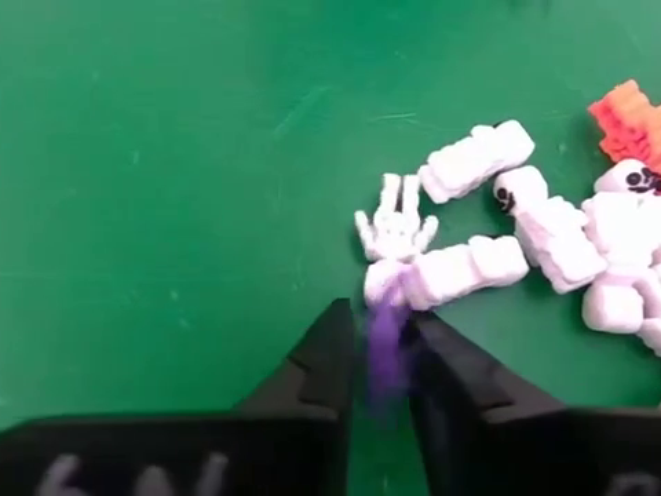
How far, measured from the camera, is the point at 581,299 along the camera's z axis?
11.6 cm

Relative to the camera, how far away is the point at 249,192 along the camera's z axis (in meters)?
0.122

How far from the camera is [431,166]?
0.117 meters

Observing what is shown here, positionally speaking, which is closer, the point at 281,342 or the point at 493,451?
the point at 493,451

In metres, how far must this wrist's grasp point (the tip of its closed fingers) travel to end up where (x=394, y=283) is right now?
0.011

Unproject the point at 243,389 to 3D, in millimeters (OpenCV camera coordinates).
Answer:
(-20, 33, 105)

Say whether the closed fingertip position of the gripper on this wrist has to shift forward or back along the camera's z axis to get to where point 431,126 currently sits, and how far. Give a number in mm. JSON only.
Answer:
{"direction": "forward", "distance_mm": 23}

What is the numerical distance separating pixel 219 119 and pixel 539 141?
0.307ft

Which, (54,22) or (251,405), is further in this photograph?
(54,22)

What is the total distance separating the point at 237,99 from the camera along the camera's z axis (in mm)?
131

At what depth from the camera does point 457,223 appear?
4.80 inches

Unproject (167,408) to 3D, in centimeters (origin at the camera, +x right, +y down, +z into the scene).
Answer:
(-3.8, 3.7, 10.3)

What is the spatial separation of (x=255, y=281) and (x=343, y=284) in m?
0.022

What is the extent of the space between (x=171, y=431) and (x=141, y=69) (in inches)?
4.94

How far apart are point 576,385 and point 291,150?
0.095 meters

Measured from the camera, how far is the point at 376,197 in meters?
0.123

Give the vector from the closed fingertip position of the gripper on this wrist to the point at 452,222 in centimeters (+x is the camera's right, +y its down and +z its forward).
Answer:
(2.2, -2.6, 1.3)

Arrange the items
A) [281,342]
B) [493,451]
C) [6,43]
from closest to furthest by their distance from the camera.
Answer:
[493,451] → [281,342] → [6,43]

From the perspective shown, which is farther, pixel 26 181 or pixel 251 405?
pixel 26 181

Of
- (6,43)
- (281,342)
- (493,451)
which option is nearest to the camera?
(493,451)

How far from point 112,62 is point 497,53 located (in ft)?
0.389

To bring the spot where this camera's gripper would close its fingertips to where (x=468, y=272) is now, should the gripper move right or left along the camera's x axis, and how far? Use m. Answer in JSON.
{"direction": "right", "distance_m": 0.022}

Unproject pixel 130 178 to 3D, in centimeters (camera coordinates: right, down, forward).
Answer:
(-5.4, -1.9, 12.1)

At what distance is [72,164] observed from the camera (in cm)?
12.2

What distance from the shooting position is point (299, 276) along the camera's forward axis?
0.377ft

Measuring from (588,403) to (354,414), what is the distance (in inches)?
2.25

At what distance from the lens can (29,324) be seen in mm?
108
